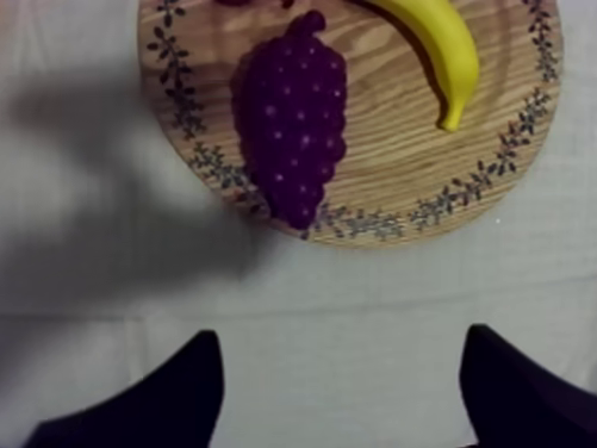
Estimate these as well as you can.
Distance from the surface at (451, 280) to the surface at (97, 37)? No need to be exact.

Approximately 13 inches

Find the depth of the surface at (97, 37). No need to be exact.

Approximately 12 inches

Which lies at the greater depth: the surface at (451, 280) or the surface at (296, 103)?

The surface at (451, 280)

What's the distance from my viewpoint to the surface at (196, 186)? No need to be exact.

Approximately 13 inches

How far away from the viewer does the surface at (323, 238) sit? No need to be exact.

Approximately 13 inches

i need the depth for the surface at (443, 315)
No need to be exact.

Approximately 14 inches

